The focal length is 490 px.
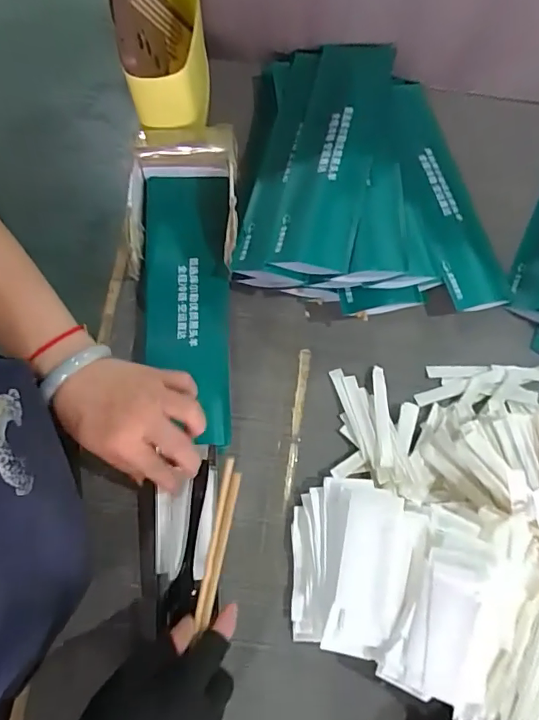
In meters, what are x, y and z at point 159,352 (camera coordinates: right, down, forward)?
(-0.105, -0.007, 0.462)

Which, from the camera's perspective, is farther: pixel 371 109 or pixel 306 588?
pixel 371 109

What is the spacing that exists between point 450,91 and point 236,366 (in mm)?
408

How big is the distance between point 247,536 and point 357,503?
0.11 metres

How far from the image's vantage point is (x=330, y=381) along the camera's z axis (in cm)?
47.9

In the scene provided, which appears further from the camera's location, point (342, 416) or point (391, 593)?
point (342, 416)

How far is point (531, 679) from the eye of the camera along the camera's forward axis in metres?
0.36

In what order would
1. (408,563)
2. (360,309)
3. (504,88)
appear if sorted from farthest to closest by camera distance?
(504,88) → (360,309) → (408,563)

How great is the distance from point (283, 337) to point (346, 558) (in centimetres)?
21.4

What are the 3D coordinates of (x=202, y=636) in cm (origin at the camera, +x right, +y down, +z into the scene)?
(-5.1, 20.9, 36.7)

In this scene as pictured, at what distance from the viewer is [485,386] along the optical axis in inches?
18.73

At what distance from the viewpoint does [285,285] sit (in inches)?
18.76

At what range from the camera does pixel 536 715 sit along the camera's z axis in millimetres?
353

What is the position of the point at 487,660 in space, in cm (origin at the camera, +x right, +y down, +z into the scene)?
(16.2, 22.3, 36.1)

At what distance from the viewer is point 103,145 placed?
128.2 centimetres

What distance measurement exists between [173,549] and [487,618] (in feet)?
0.85

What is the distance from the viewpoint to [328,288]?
0.47m

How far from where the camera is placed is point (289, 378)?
1.572 ft

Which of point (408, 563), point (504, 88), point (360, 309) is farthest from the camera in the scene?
point (504, 88)

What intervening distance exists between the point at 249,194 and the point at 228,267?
0.09m

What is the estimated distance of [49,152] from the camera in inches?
54.47

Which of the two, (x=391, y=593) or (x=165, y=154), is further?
(x=165, y=154)

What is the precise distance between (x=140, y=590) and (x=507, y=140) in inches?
23.83
